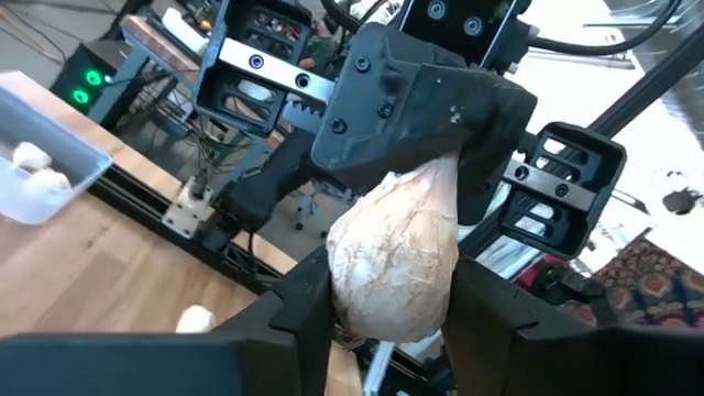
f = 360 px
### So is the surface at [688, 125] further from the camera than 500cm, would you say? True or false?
False.

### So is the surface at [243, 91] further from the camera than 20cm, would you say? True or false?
False.

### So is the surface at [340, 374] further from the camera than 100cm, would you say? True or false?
False.

